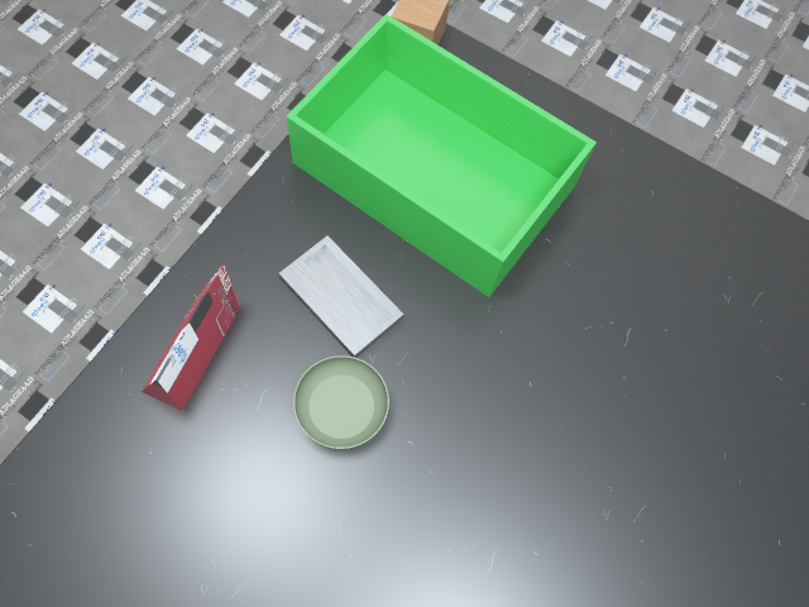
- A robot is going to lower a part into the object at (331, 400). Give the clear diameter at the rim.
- 0.088 m
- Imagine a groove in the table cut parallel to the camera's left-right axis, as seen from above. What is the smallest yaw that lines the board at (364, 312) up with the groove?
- 47°
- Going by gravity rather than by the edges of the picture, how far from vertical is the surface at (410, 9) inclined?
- 90°
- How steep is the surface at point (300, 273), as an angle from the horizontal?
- 0°
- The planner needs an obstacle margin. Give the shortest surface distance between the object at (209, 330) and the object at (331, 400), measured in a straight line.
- 0.094 m
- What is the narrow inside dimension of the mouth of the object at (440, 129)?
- 0.153 m
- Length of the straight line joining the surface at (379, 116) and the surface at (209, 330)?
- 0.320 m
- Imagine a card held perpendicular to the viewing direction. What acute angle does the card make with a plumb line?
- 68°
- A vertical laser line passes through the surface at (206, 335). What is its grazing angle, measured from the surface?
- 0°
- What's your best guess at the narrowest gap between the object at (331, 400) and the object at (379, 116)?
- 0.139 m
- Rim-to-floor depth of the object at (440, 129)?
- 0.080 m
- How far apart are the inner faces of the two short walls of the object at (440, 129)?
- 0.249 m
